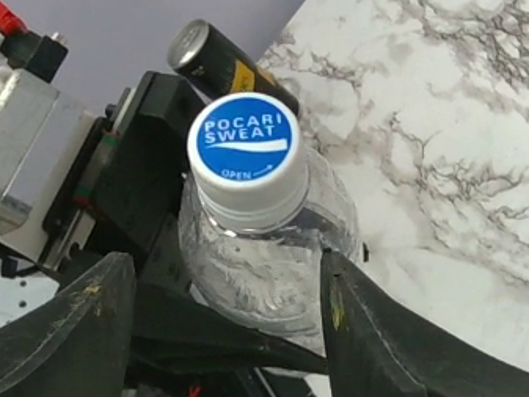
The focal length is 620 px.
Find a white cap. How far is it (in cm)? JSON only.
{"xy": [244, 140], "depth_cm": 15.6}
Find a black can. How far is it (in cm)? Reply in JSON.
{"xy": [203, 57], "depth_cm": 56.6}
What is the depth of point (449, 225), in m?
0.47
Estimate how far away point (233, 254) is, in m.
0.19
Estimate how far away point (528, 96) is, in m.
0.47
